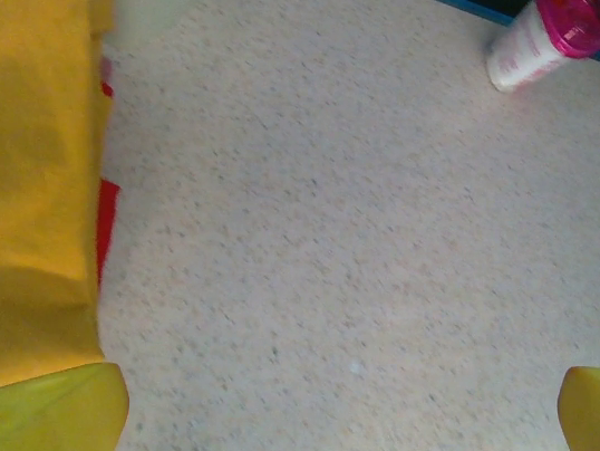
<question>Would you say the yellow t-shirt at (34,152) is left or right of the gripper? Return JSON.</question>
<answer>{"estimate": "left"}</answer>
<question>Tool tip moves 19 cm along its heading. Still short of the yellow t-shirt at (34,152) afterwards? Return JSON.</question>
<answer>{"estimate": false}</answer>
